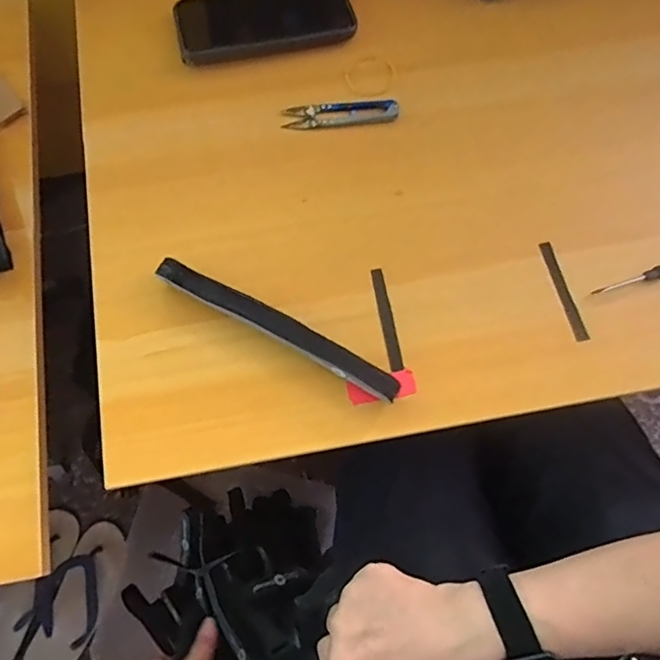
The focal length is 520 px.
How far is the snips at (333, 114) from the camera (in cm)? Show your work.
Opposite edges: (283, 116), (399, 107)
Physical size ~ 10.2 cm
Size in pixels = sqrt((399 - 283)**2 + (116 - 107)**2) = 116 px
Depth = focal length * physical size / size in pixels = 520 * 10.2 / 116 = 45.7 cm
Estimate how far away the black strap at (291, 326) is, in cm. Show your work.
Opposite edges: (160, 262), (398, 394)
Physical size ~ 20.5 cm
Size in pixels = sqrt((398 - 160)**2 + (394 - 262)**2) = 272 px
Depth = focal length * physical size / size in pixels = 520 * 20.5 / 272 = 39.2 cm
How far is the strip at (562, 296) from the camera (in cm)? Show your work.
Opposite edges: (543, 242), (583, 341)
Physical size ~ 8.3 cm
Size in pixels = sqrt((583 - 543)**2 + (341 - 242)**2) = 107 px
Depth = focal length * physical size / size in pixels = 520 * 8.3 / 107 = 40.3 cm
